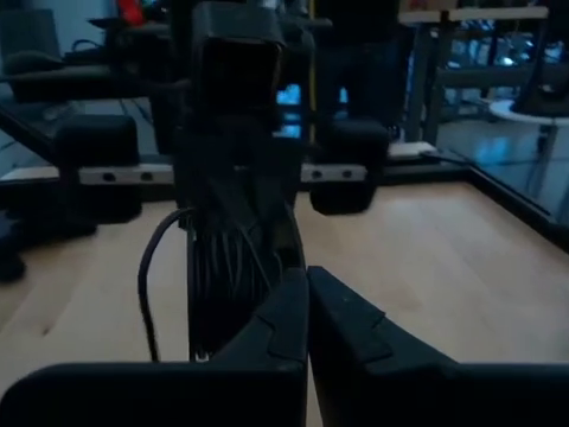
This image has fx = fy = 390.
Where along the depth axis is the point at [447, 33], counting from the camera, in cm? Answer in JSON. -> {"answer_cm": 200.9}
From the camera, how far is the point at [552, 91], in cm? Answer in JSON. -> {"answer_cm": 140.2}
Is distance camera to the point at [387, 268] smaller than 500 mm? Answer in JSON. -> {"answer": true}
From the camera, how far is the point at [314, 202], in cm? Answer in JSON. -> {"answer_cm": 26.3}
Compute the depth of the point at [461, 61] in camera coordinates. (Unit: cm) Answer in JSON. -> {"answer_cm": 209.8}
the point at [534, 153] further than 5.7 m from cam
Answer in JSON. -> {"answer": false}
